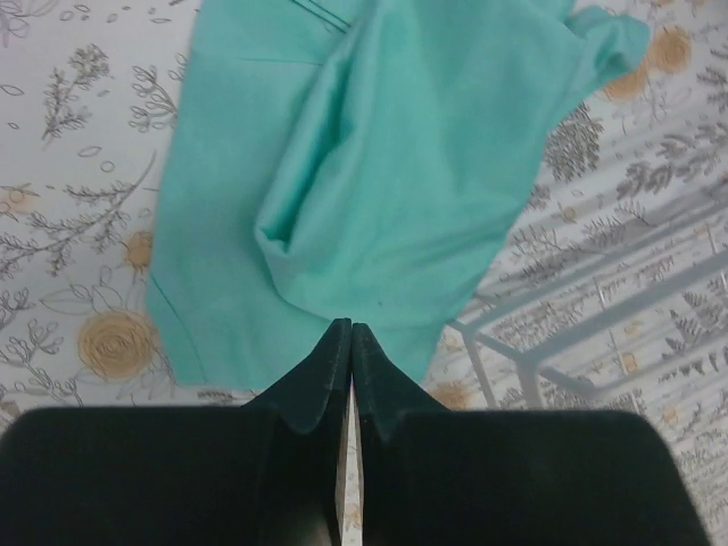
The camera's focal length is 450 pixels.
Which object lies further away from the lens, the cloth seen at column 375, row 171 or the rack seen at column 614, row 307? the rack
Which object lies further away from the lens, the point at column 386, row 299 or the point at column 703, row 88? the point at column 703, row 88
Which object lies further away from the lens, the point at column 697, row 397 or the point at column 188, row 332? the point at column 697, row 397
